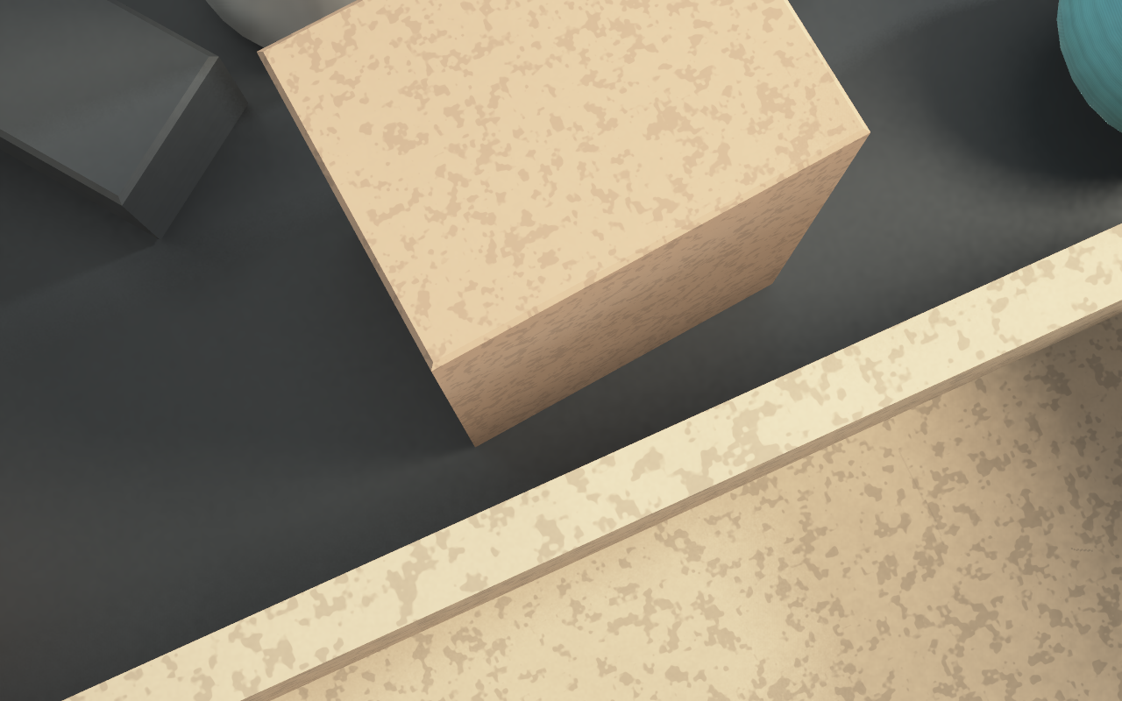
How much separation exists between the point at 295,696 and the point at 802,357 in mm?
118

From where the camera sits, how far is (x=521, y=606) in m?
0.26

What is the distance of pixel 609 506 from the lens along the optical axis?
19.3cm

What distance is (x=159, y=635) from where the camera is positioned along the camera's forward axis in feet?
0.86

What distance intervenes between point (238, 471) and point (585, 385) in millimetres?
70

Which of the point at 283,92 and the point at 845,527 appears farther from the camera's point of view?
the point at 845,527

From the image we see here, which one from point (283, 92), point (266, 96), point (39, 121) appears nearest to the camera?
point (283, 92)

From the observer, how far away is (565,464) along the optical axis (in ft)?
0.88

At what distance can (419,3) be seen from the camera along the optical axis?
189 millimetres

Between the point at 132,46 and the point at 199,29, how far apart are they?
3.1 centimetres

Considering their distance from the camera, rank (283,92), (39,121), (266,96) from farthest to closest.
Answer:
(266,96)
(39,121)
(283,92)

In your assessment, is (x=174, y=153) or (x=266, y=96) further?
(x=266, y=96)

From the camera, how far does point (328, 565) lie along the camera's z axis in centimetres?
26.6

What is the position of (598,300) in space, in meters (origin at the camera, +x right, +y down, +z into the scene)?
(0.005, -0.007, 0.196)

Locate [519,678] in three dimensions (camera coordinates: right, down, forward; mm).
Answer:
(-8, 62, 259)

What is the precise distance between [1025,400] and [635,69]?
124 millimetres

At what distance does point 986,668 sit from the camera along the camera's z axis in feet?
0.85

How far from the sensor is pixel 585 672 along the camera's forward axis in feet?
0.85

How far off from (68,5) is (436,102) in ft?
0.36

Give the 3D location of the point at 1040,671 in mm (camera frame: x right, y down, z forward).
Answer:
(91, 61, 259)

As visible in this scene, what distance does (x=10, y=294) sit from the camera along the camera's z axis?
27.6 cm

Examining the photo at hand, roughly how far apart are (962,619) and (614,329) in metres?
0.09
